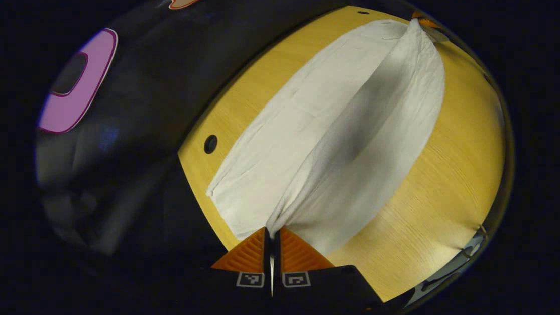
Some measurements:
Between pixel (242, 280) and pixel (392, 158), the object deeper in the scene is pixel (392, 158).
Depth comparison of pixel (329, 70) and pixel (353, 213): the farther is pixel (329, 70).
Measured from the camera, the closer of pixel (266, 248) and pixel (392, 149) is pixel (266, 248).
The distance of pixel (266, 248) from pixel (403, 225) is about 7.0in.
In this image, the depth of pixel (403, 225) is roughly 5.6in.
